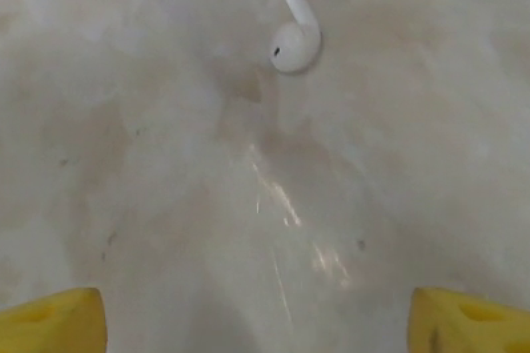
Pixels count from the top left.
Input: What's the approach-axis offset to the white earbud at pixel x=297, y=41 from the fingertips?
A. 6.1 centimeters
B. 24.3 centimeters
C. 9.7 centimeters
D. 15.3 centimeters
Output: C. 9.7 centimeters
